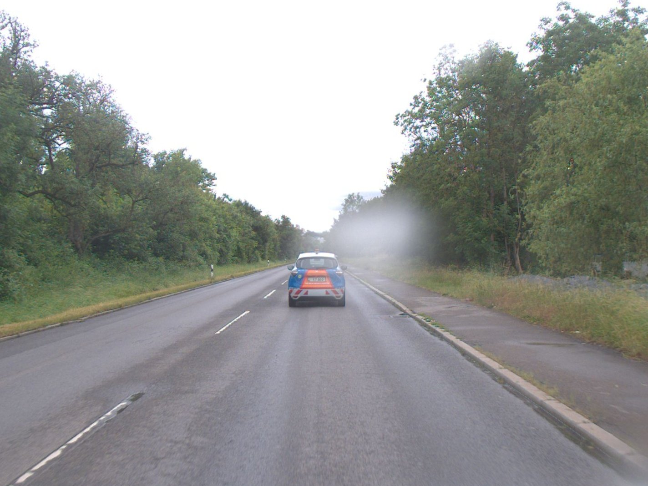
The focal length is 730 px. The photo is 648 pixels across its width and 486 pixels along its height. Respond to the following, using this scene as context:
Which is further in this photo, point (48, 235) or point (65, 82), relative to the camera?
point (48, 235)

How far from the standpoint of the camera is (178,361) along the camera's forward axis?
34.2ft

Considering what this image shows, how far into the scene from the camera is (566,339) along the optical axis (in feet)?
40.3

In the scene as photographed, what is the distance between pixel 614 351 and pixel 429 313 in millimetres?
7109

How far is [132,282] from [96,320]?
15007 mm

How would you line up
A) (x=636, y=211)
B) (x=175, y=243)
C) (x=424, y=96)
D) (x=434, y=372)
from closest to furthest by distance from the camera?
(x=434, y=372) < (x=636, y=211) < (x=424, y=96) < (x=175, y=243)

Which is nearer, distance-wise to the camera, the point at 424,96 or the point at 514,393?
the point at 514,393

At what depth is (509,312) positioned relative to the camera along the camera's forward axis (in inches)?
653

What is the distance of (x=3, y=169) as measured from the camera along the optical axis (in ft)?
80.5

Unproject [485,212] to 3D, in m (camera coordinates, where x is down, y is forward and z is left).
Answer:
(-1.71, 42.88, -9.43)

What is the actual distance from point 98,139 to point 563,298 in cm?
2823

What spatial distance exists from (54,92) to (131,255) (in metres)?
18.9

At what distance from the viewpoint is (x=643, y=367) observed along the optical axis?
931 centimetres

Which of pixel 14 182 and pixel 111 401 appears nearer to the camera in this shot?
pixel 111 401

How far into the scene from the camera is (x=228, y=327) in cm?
1511

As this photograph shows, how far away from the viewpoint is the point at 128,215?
4032cm

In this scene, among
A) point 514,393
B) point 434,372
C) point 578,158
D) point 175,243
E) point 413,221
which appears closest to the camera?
point 514,393

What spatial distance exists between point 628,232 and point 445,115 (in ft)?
77.4

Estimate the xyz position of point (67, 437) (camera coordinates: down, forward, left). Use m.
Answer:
(1.55, 6.11, 2.14)

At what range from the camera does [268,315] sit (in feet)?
60.4

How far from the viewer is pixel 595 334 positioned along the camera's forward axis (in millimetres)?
11952

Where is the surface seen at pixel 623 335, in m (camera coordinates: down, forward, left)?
(1.32, 11.03, -4.50)

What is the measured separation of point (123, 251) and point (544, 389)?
124 feet
